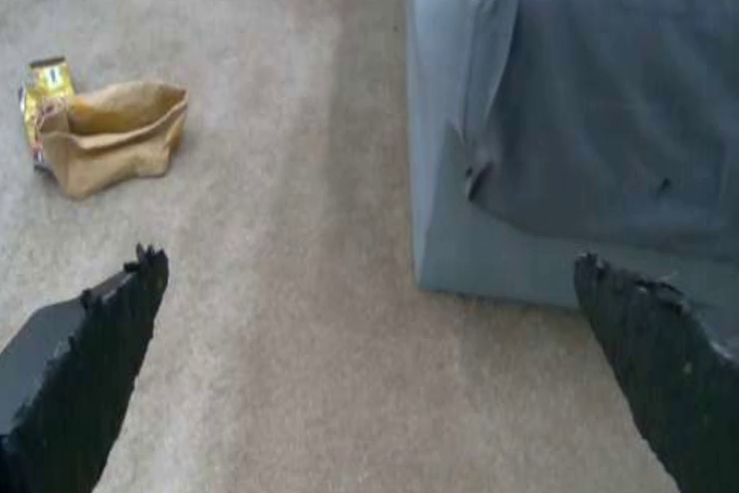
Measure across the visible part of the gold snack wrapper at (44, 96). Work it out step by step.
Physical size ≈ 13.8 cm
Edges: (28, 145), (58, 57)
Apparent size = √((58 - 28)² + (145 - 57)²) = 93 px
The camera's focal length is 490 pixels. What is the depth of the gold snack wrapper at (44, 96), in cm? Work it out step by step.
Distance from the camera = focal length · physical size / apparent size = 490 · 13.8 / 93 = 72.7 cm
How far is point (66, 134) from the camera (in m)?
0.595
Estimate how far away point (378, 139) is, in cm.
71.1
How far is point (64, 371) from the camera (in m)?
0.077
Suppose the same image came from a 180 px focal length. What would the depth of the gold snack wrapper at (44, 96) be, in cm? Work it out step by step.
Distance from the camera = focal length · physical size / apparent size = 180 · 13.8 / 93 = 26.7 cm
